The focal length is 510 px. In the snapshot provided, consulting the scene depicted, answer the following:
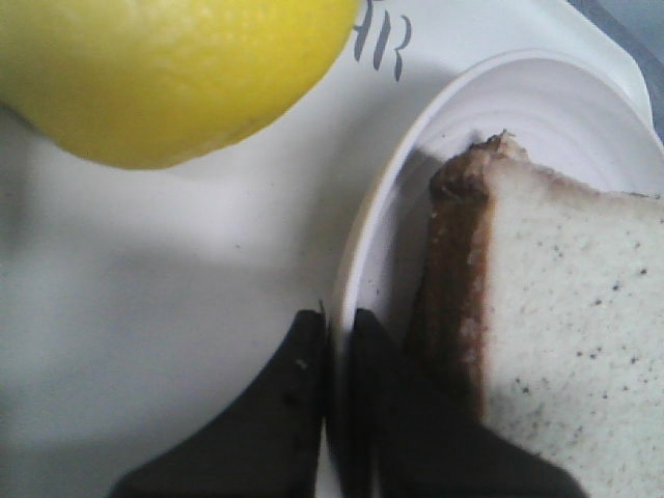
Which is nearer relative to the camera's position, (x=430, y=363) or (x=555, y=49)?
(x=430, y=363)

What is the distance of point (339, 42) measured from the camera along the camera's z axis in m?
0.103

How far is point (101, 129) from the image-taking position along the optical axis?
0.095 m

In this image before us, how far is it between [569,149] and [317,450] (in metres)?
0.157

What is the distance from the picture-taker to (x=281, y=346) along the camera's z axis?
0.337ft

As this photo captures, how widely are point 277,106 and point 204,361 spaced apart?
73 millimetres

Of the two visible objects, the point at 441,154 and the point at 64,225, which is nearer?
the point at 64,225

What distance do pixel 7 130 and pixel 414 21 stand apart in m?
0.163

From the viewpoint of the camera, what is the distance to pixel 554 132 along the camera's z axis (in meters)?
0.192

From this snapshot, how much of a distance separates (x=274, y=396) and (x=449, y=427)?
0.090 feet

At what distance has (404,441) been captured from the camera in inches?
2.68

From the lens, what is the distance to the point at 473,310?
0.388 ft

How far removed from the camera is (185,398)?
0.131 m

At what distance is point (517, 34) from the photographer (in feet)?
0.887

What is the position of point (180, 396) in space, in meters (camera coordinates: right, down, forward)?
(-0.039, 0.044, 0.130)

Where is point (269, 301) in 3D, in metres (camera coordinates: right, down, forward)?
(-0.019, 0.022, 0.151)

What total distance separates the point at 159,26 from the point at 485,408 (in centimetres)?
10.1

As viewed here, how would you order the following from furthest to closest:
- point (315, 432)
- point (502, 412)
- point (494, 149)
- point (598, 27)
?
point (598, 27), point (494, 149), point (502, 412), point (315, 432)

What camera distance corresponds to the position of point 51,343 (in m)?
0.114

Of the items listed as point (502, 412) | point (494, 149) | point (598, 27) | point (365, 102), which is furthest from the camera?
point (598, 27)

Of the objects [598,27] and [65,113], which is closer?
[65,113]

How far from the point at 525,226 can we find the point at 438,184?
0.025 metres

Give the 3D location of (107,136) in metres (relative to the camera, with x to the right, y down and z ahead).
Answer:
(-0.043, -0.017, 0.097)
